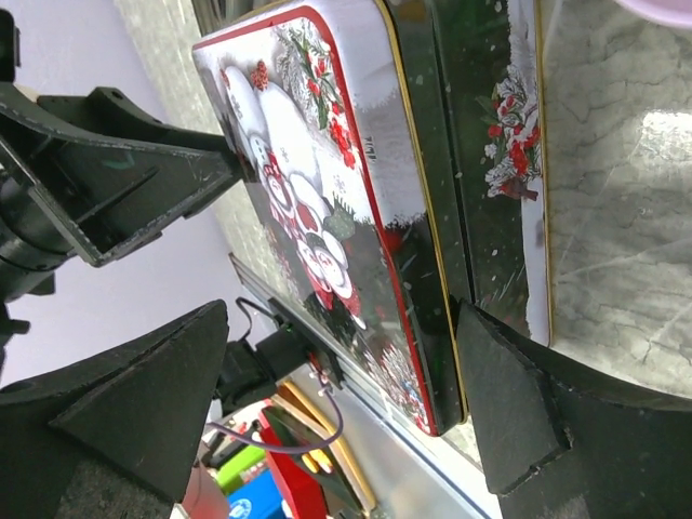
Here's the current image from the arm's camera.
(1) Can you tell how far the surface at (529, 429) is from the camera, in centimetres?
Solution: 8.3 cm
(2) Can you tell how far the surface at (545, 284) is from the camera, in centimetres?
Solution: 16.7 cm
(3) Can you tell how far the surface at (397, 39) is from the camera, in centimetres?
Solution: 9.7 cm
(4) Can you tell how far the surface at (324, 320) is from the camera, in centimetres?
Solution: 23.5 cm
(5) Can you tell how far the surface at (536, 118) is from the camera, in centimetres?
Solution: 13.0 cm
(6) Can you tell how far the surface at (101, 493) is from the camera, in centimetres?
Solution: 7.6 cm
